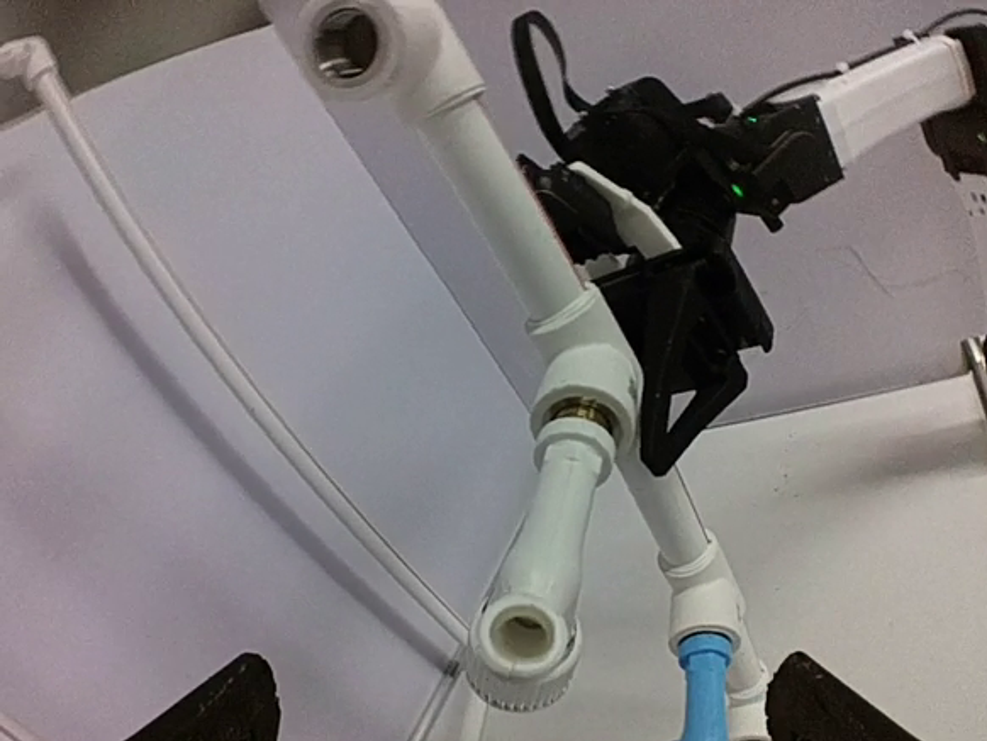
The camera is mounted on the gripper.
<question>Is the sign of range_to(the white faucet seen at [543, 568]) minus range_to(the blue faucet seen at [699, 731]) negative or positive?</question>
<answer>Negative.</answer>
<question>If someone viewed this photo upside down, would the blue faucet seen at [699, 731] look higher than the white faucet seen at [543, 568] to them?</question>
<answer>Yes.</answer>
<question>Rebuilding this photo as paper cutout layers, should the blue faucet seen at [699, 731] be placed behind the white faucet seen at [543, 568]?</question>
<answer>Yes.</answer>
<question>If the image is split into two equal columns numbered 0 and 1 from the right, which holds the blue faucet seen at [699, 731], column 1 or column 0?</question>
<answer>Column 0.</answer>
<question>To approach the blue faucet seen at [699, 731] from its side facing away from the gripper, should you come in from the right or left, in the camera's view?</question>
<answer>Right.</answer>
